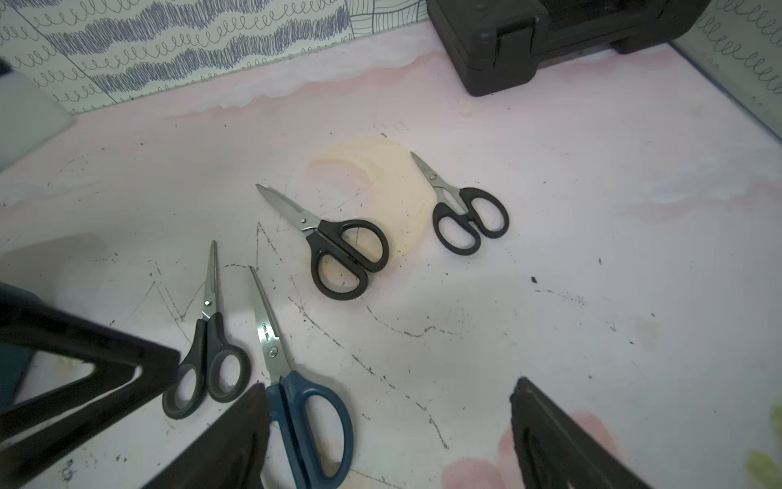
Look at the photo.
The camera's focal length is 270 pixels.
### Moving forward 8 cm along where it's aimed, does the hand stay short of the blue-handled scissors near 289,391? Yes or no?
No.

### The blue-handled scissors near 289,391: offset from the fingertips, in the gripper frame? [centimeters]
It's 6.8 cm left, 8.2 cm down and 6.1 cm forward in the gripper's frame.

